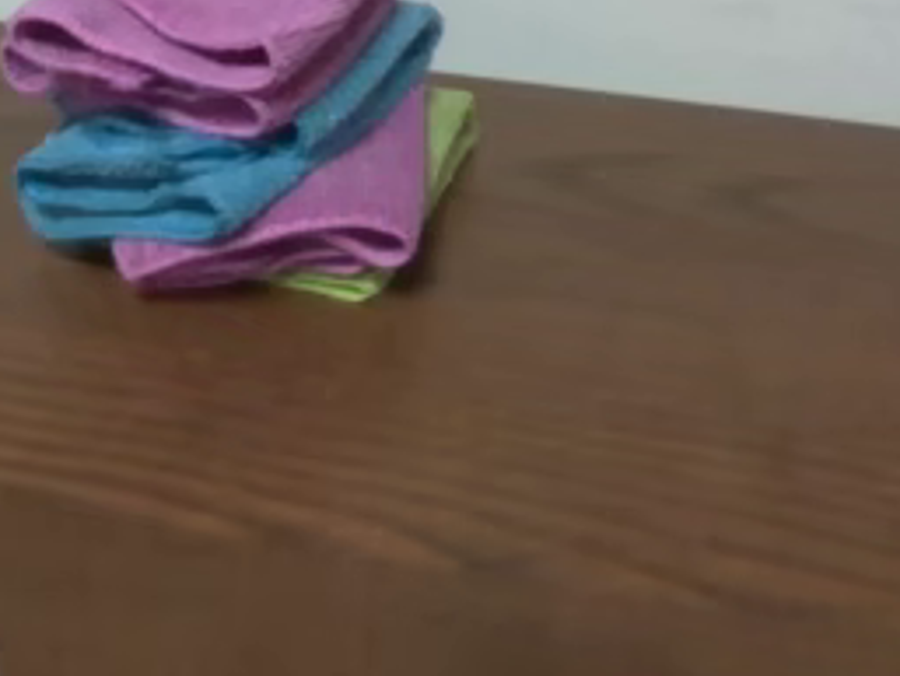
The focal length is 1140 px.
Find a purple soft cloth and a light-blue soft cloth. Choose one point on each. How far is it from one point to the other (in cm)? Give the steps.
Purple soft cloth: pixel (341, 225), depth ≈ 40.8 cm
Light-blue soft cloth: pixel (131, 176), depth ≈ 40.5 cm
Offset in the image plane ≈ 7.7 cm
Depth offset = 40.8 - 40.5 = 0.3 cm
Distance = √(offset in the image plane² + depth offset²) = √(7.7² + 0.3²) = 7.7 cm
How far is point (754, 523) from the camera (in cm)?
34.7
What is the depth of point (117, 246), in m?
0.416
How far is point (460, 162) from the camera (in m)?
0.542
